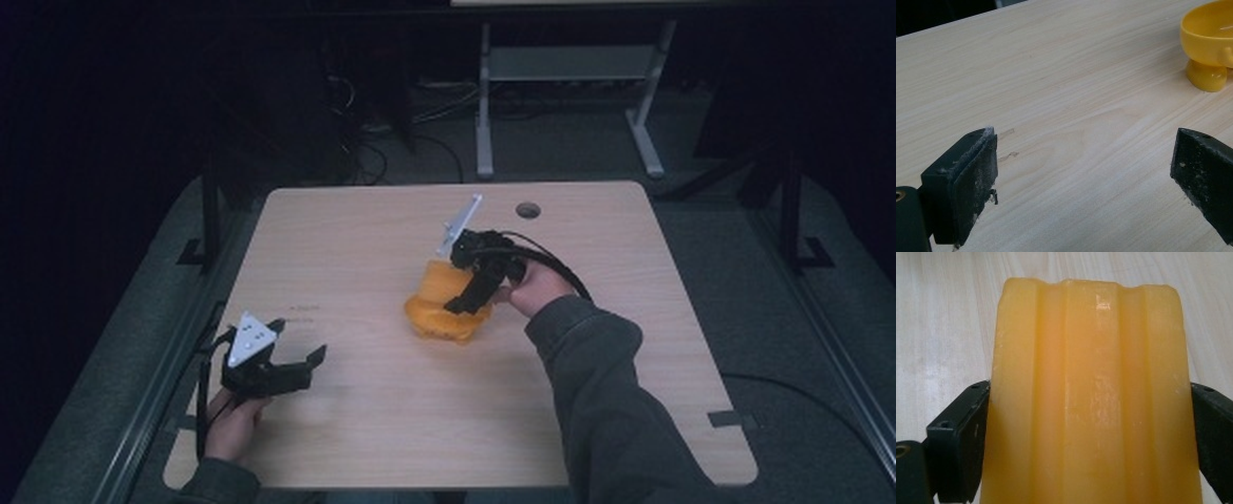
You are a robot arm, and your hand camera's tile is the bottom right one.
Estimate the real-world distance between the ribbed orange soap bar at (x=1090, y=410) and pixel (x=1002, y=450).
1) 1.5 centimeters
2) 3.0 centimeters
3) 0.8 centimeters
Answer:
2
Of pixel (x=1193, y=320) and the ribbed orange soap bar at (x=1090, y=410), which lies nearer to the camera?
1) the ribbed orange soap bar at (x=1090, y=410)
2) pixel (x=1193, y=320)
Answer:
1
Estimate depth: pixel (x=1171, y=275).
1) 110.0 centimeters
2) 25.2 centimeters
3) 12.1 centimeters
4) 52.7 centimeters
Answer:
2
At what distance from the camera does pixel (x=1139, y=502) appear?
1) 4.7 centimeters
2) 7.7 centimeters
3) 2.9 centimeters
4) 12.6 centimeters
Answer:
2
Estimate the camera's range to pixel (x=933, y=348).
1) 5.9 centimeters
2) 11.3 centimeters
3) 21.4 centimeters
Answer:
3
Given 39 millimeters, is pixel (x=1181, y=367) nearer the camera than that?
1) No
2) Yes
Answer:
1
